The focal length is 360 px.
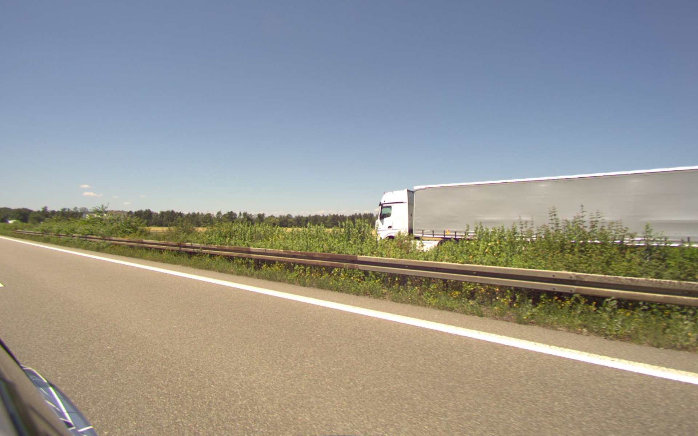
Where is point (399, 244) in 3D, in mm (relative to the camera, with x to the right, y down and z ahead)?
(1344, 641, 8698)

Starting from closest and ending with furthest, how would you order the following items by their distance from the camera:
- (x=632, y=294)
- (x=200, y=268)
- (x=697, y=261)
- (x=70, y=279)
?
(x=632, y=294) → (x=697, y=261) → (x=70, y=279) → (x=200, y=268)

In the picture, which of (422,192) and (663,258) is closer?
(663,258)

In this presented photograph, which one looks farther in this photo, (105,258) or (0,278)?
(105,258)

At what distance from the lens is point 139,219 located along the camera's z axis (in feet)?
65.7

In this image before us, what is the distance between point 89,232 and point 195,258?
45.0 ft

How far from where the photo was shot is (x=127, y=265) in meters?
12.6

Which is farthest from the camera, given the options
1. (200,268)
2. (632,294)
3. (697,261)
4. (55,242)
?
(55,242)

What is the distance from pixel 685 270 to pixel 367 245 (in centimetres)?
584

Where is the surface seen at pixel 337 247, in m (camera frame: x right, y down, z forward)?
(-0.14, 0.72, 8.53)

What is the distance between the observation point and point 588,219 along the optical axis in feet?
20.7

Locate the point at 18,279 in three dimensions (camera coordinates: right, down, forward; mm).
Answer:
(-8620, 1627, 9619)

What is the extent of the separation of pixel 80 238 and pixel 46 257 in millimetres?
7414

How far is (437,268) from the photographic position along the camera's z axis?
6.57m

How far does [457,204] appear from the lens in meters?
19.4

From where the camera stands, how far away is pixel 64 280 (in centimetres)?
949

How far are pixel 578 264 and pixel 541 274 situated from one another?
606mm

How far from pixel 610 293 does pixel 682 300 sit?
2.31ft

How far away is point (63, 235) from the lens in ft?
84.1

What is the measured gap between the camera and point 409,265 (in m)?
6.97

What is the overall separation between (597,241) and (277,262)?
7.29 meters

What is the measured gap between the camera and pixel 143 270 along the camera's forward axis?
1123cm

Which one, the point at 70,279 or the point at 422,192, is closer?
the point at 70,279
